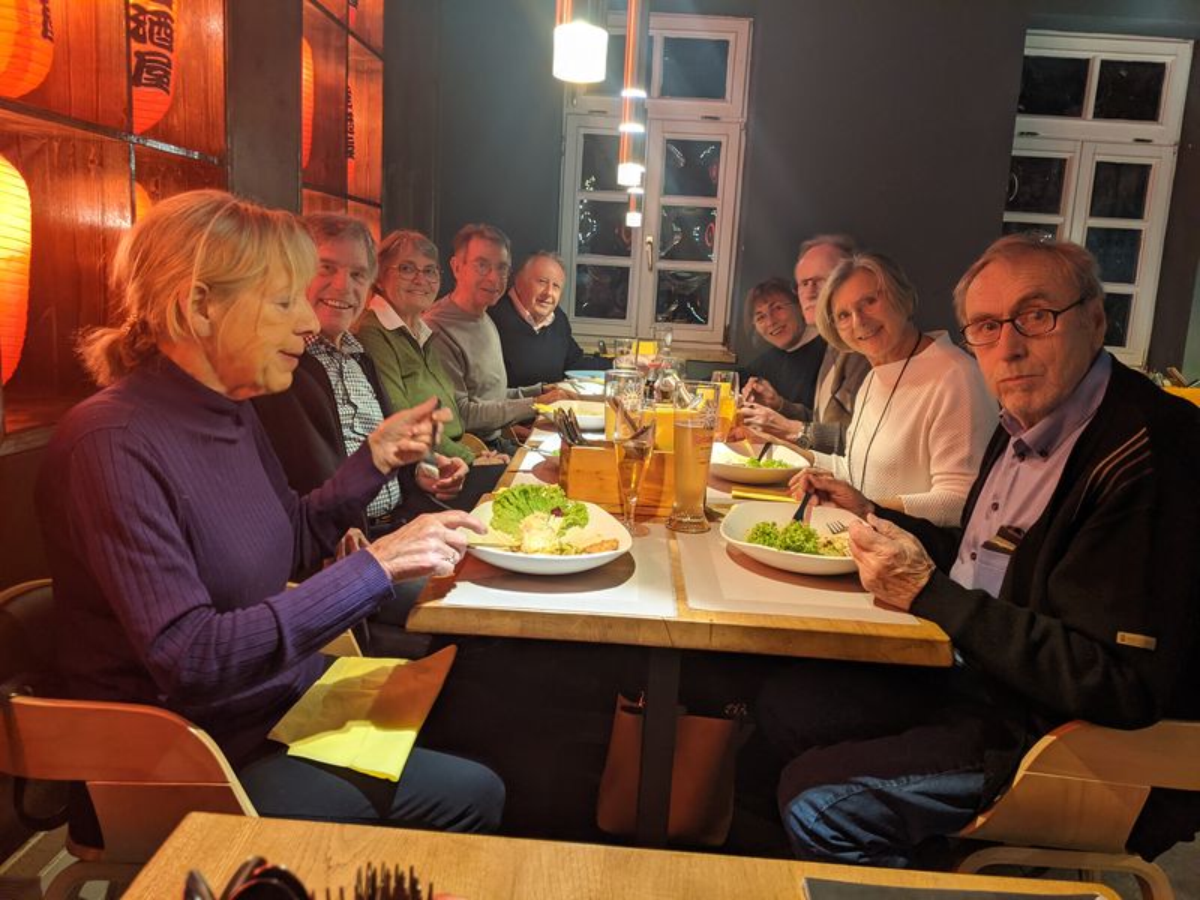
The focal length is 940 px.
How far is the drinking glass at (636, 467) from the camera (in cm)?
155.8
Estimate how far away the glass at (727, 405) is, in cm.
254.7
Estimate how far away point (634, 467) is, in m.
1.526
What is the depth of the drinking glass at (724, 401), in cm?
254.7
